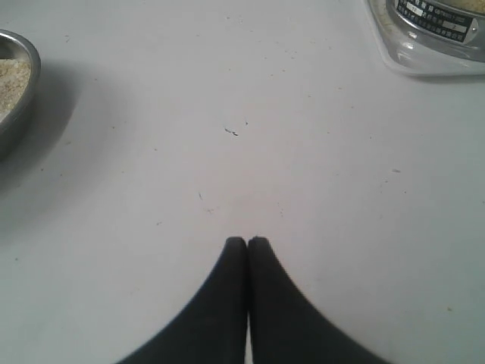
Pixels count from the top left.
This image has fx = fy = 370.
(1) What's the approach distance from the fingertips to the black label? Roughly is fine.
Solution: roughly 265 mm
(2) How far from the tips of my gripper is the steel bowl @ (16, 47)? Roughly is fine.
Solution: roughly 365 mm
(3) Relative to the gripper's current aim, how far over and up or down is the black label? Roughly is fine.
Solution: right by 186 mm, up by 71 mm
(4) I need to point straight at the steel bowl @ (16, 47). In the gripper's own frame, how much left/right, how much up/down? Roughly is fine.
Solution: left by 222 mm, up by 50 mm
